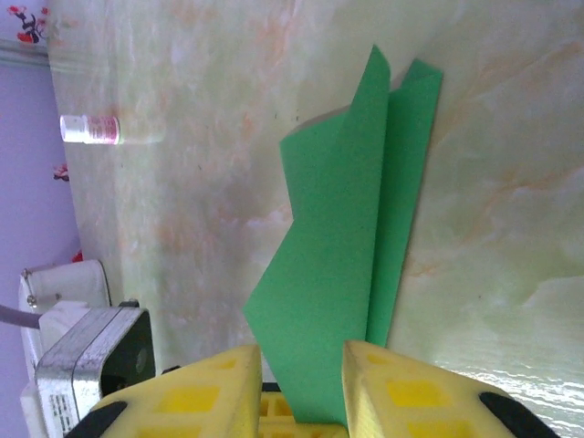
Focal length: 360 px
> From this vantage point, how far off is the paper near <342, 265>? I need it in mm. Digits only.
128
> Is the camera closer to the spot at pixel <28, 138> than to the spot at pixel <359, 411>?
No.
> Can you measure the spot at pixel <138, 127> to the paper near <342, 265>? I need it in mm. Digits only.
291
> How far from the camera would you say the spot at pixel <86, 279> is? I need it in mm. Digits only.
493
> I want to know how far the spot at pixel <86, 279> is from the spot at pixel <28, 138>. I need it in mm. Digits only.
362
